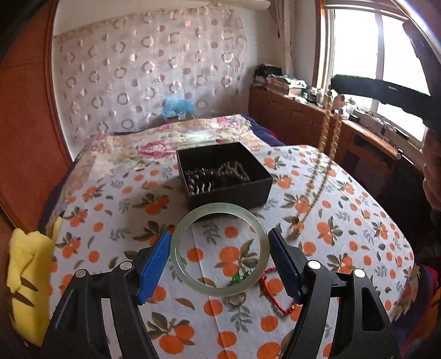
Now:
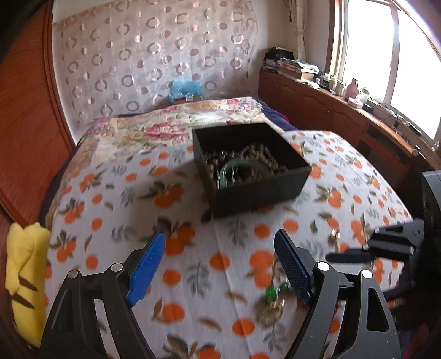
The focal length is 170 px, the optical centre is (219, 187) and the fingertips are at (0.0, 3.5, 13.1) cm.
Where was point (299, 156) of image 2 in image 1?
[265, 170]
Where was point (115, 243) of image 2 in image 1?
[114, 241]
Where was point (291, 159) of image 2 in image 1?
[258, 172]
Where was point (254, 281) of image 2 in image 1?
[222, 271]
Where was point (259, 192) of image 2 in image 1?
[227, 199]
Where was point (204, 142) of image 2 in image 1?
[186, 161]
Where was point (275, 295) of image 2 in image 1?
[240, 282]
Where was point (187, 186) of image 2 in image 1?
[172, 197]
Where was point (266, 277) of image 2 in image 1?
[232, 268]
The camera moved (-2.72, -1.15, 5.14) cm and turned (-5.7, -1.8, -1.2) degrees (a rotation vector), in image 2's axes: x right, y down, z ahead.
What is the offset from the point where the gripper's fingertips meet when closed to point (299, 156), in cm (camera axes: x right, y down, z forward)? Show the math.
Match in image 1: (265, 170)
Lens distortion: too large to triangulate
Depth ≈ 20.8 cm
Right of the camera ≈ 10.7 cm
Down from the camera ≈ -4.2 cm
Offset = (right, down, depth) − fingertips = (10.7, -4.2, 20.8) − (0.0, 3.5, 13.1) = (10.7, -7.7, 7.7) cm
Is that point where the fingertips would close? no
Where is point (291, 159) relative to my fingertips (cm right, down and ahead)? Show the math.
Match in image 1: (258, 172)
Lens distortion: too large to triangulate
Depth ≈ 22.5 cm
Right of the camera ≈ 10.2 cm
Down from the camera ≈ -4.1 cm
Offset = (right, down, depth) − fingertips = (10.2, -4.1, 22.5) − (0.0, 3.5, 13.1) = (10.2, -7.6, 9.4) cm
Is that point where the fingertips would close? no
